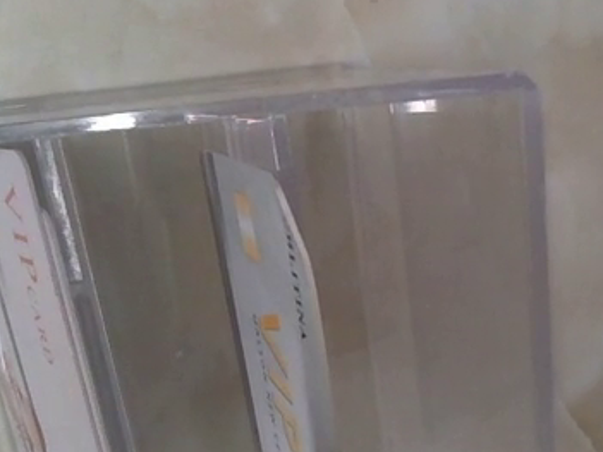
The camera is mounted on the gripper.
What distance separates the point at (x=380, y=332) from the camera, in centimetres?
approx. 16 cm
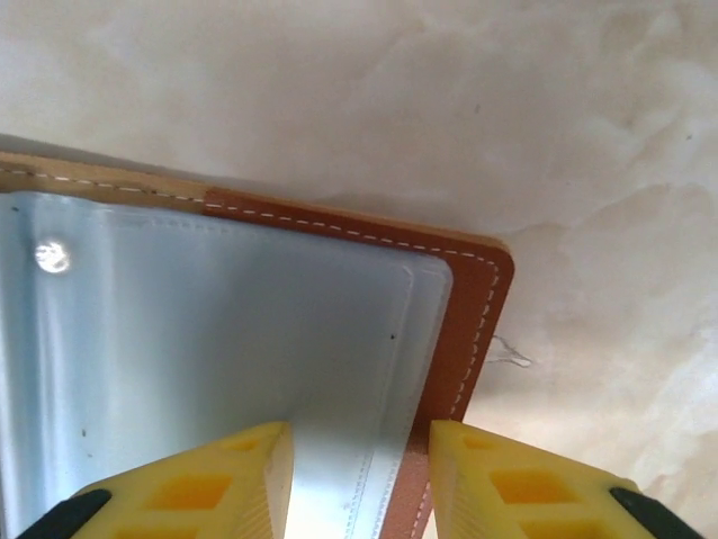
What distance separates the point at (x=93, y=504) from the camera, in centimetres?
approx. 6 cm
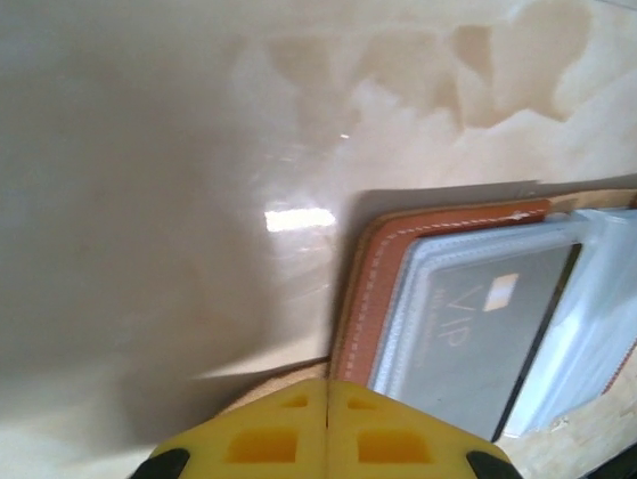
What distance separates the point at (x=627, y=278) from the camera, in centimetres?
approx. 15 cm
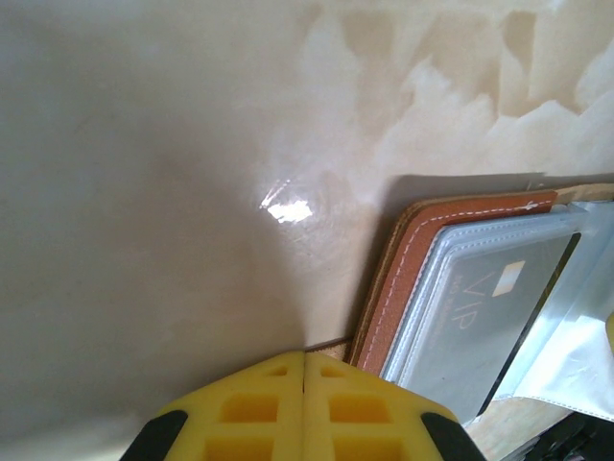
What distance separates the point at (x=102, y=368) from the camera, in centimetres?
approx. 7 cm
